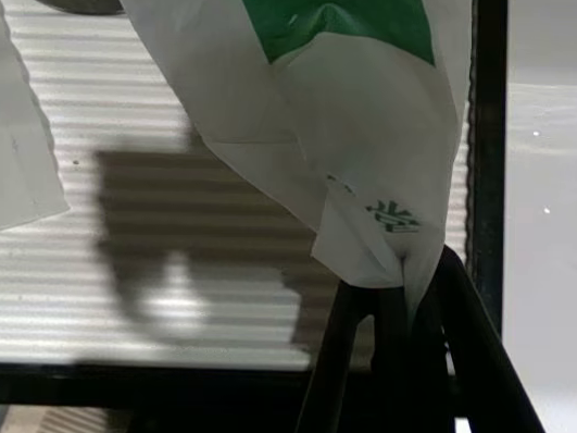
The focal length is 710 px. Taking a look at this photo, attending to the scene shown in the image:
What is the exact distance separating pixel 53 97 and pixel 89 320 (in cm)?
5.2

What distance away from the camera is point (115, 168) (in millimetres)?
166

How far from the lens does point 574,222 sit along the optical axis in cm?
36.9

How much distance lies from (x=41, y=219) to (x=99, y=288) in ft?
0.07

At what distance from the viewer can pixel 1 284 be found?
161mm

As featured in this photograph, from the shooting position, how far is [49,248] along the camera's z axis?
0.535ft

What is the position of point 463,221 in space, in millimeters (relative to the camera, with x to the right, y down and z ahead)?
(43, 1, 172)

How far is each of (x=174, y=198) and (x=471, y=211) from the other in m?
0.07

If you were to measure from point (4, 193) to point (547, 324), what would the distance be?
0.29 metres

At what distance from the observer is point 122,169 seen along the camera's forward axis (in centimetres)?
16.6

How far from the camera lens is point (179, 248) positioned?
0.16 metres

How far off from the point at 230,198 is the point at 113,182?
0.088 ft

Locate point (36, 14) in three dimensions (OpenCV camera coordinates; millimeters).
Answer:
(-57, -45, 170)

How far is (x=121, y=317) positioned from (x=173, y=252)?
19 mm

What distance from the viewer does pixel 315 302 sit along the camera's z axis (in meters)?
0.16

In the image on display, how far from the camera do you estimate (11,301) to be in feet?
0.53

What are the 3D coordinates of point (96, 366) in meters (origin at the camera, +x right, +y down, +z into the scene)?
(-0.043, 0.033, 0.157)

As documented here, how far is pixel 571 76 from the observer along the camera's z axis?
0.35 metres
